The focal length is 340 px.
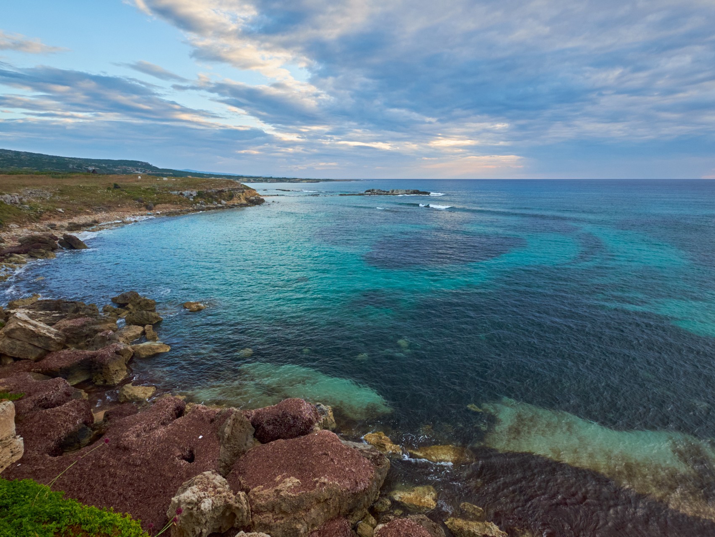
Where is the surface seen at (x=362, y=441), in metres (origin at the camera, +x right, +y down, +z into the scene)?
(0.27, 10.38, 20.30)

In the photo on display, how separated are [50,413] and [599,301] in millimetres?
51355

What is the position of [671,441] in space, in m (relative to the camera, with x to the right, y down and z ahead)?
(18.68, 10.37, 21.16)

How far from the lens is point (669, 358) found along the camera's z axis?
1171 inches

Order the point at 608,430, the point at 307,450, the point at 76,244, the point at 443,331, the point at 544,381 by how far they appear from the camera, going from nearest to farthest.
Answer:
the point at 307,450
the point at 608,430
the point at 544,381
the point at 443,331
the point at 76,244

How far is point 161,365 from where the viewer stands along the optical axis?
27.6 m

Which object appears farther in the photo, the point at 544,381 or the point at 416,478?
the point at 544,381

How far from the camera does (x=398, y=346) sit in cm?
3135

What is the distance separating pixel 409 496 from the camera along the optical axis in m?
16.8

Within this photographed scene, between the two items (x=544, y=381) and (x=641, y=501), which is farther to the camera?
(x=544, y=381)

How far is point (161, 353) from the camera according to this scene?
29372 mm

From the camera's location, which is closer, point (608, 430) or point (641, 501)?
point (641, 501)

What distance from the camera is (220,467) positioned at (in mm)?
16053

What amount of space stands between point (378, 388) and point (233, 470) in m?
12.3

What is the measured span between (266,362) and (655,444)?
2664 centimetres

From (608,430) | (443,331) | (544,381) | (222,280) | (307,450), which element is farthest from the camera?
(222,280)

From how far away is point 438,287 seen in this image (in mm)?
46429

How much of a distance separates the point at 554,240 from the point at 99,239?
103 m

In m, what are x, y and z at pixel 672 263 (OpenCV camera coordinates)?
(52.15, -0.83, 58.87)

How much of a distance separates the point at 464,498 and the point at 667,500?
9892 mm

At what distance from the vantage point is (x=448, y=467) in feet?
61.5

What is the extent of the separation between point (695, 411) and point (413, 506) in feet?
69.7

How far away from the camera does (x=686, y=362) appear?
2921 centimetres
